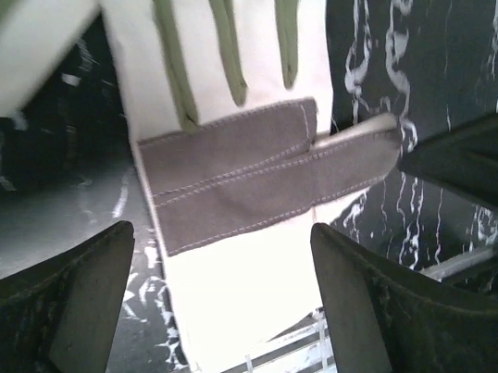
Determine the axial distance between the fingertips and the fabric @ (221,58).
approx. 10.6 centimetres
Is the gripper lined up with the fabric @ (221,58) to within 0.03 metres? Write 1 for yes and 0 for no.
1
